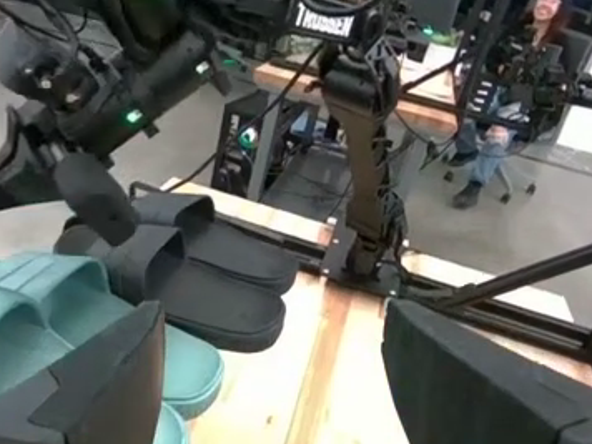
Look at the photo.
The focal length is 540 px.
**Depth estimate for the point at column 401, row 246, please. I need it in meters. Just the number.**
0.891

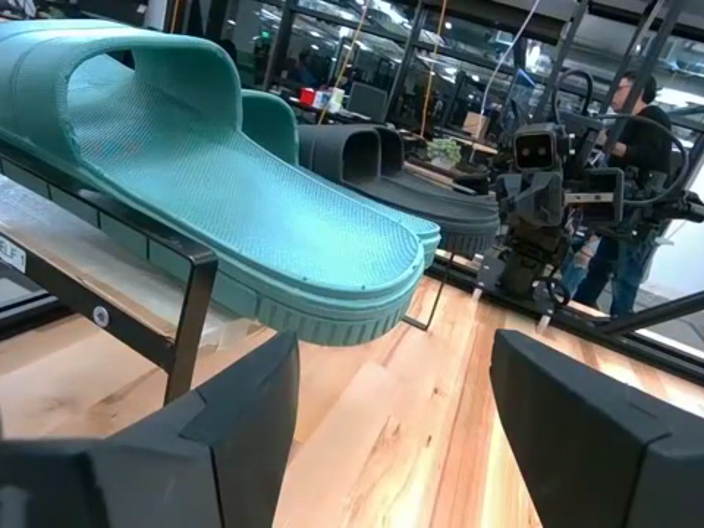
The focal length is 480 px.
**Depth estimate for the point at column 386, row 194, please. I need it in meters. Just the number.**
0.368

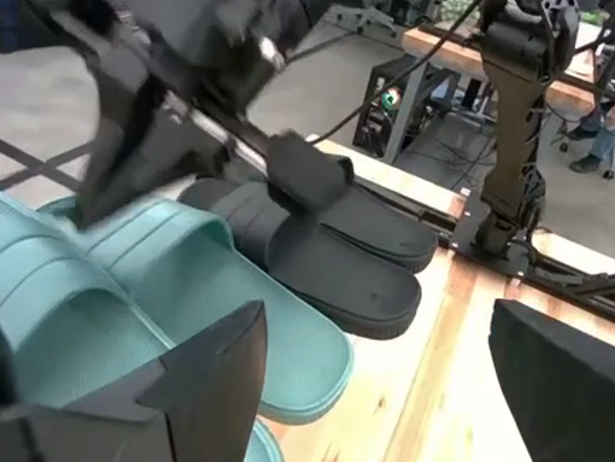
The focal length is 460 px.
**Depth estimate for the point at column 246, row 445, please. I need it in meters. Just the number.**
0.089

